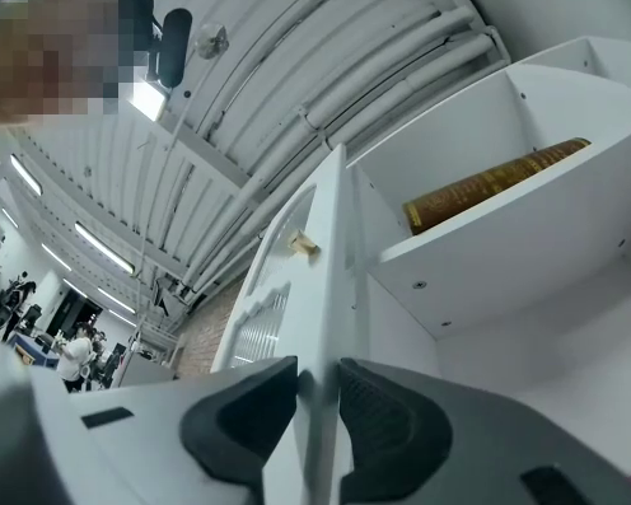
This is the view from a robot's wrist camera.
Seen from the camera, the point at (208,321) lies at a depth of 1.808 m.
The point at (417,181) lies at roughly 0.416 m from the camera.
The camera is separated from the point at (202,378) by 0.063 m.
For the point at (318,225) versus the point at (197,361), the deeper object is the point at (197,361).
